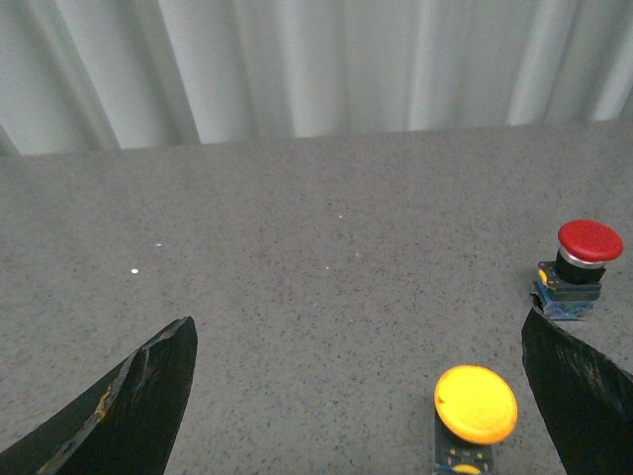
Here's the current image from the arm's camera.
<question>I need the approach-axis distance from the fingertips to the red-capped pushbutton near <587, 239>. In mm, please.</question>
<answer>153</answer>
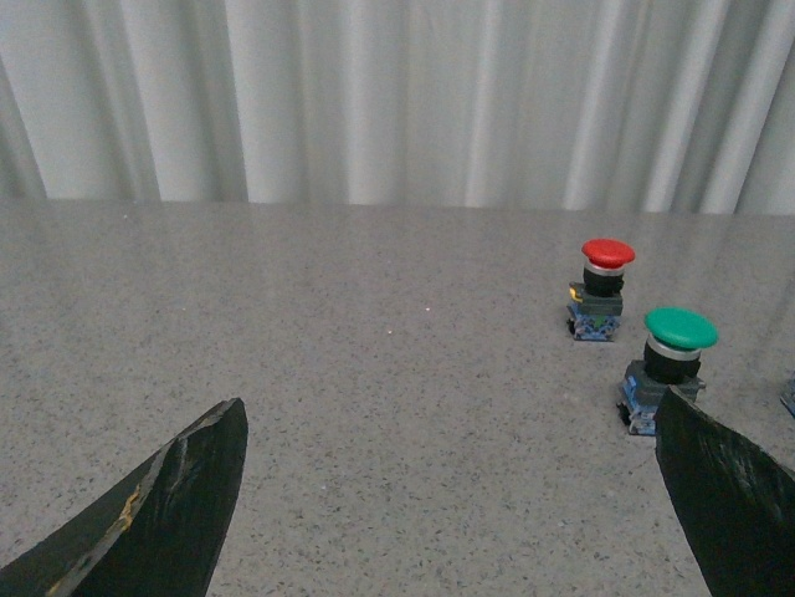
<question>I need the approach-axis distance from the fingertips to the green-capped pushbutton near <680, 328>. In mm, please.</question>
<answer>157</answer>
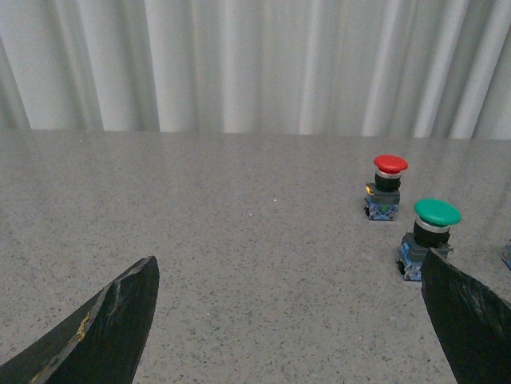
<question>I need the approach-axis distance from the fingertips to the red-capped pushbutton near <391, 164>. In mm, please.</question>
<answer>259</answer>
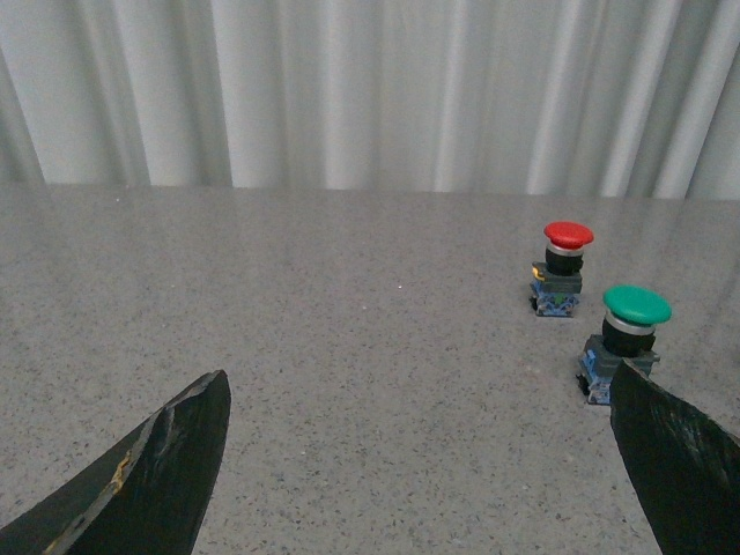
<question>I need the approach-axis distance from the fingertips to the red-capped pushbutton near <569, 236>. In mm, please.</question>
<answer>257</answer>
